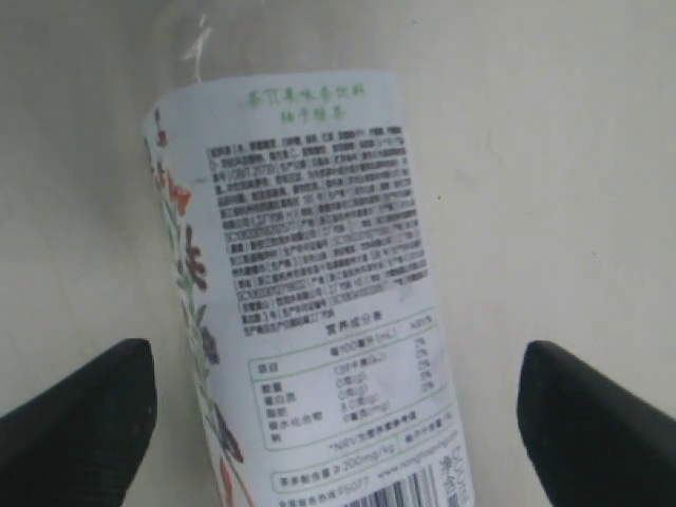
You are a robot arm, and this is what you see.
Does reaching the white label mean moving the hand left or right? left
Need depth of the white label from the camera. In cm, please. 10.9 cm
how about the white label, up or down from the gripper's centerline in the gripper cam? up
